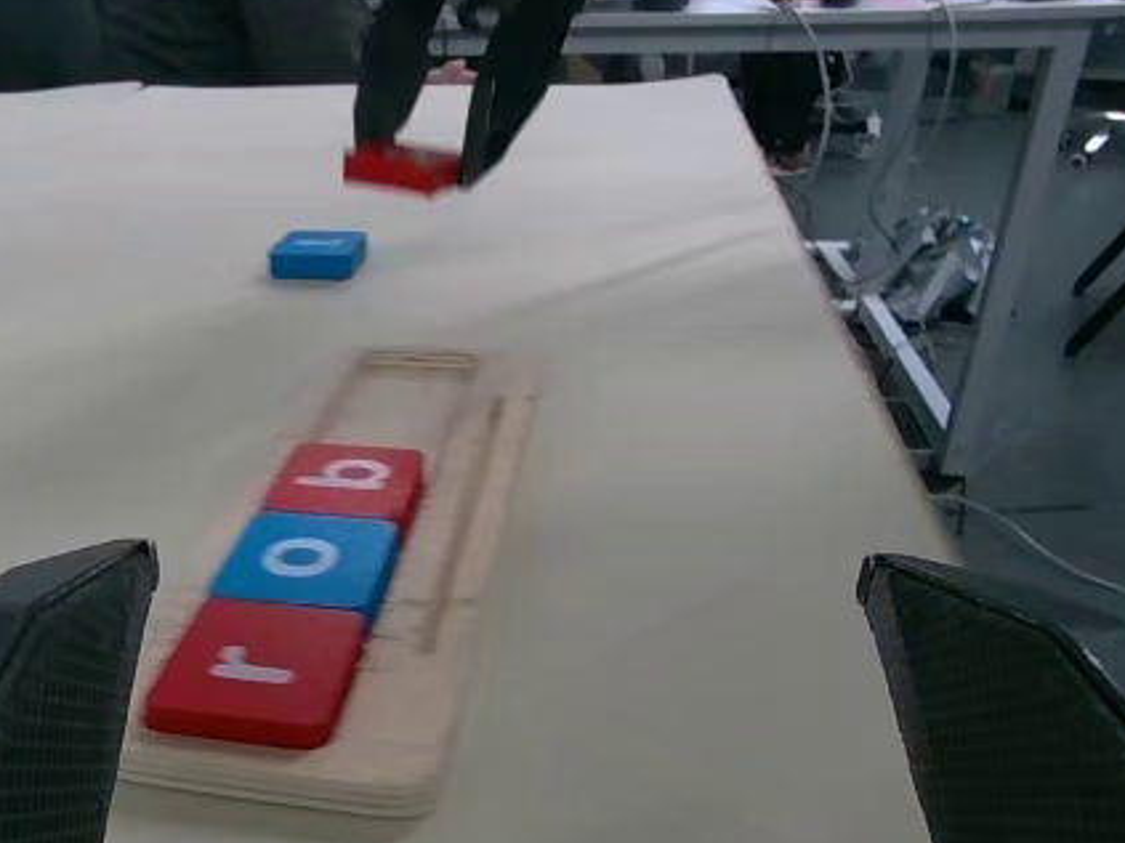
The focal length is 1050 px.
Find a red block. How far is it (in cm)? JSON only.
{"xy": [256, 674], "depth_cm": 17.0}
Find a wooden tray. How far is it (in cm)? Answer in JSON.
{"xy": [445, 405], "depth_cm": 27.1}
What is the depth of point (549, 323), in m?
0.33
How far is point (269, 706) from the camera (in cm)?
16.4
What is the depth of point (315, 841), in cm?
15.5
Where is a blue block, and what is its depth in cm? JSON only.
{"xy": [296, 559], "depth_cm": 19.7}
